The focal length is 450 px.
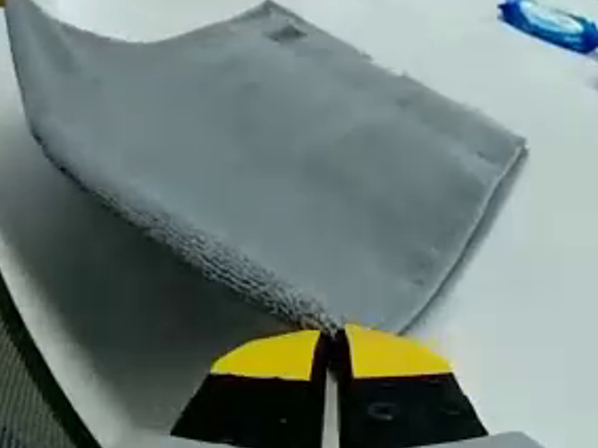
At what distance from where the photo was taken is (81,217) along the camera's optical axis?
279 mm

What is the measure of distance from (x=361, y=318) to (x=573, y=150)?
0.300 metres

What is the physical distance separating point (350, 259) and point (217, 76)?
0.692 ft

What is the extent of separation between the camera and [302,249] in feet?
0.880

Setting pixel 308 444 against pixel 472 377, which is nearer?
pixel 308 444

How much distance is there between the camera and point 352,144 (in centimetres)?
33.8

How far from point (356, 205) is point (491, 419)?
165 mm

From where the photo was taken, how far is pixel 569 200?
331mm

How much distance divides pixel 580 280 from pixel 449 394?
0.869 feet

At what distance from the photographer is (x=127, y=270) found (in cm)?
25.9

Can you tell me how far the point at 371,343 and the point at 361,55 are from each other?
1.279 feet

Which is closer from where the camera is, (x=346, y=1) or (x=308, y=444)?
(x=308, y=444)

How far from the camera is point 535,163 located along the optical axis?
36.1 cm

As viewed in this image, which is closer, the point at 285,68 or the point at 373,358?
the point at 373,358

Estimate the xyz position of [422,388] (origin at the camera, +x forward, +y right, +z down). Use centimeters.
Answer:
(8.1, 2.3, 3.3)

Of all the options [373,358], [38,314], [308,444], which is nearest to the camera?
[308,444]

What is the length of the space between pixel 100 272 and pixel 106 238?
1.04 inches

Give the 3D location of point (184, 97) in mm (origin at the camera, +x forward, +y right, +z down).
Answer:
(345, -95, -101)

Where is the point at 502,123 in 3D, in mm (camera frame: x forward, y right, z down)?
(396, 200, -93)

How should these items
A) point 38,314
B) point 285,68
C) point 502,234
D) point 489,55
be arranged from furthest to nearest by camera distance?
point 489,55
point 285,68
point 502,234
point 38,314

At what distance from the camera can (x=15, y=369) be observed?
0.203 metres

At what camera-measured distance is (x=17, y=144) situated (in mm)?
315

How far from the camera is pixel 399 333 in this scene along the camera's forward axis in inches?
9.57
